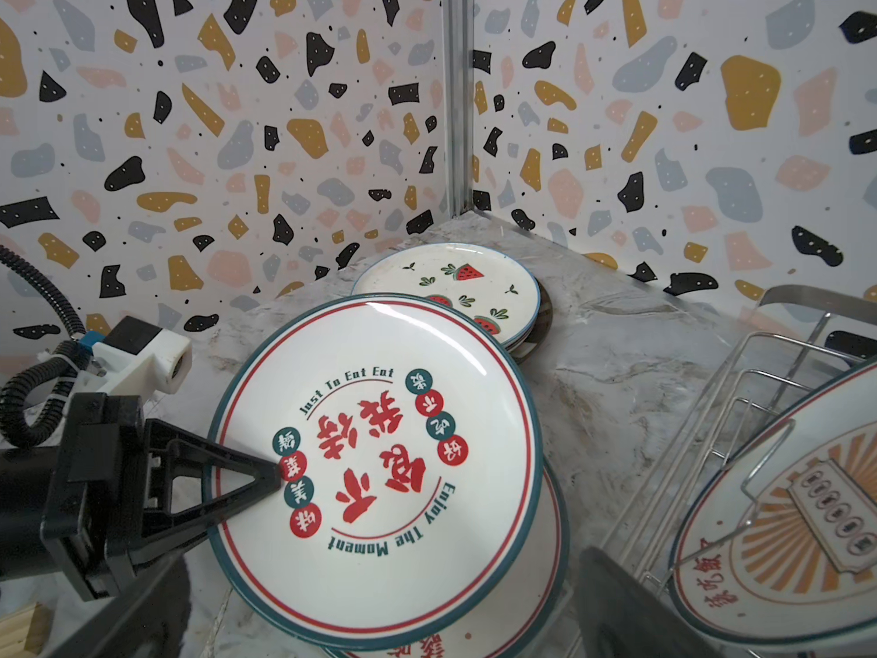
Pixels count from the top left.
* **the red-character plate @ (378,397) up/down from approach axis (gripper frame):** Down: 5.7 cm.
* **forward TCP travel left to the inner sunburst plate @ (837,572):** 3.9 cm.
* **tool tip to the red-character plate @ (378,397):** 16.6 cm.
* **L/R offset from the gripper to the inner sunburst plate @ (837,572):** Right: 18.4 cm.
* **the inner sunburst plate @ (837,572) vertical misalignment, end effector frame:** Down: 5.9 cm.
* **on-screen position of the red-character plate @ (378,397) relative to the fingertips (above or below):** Above.
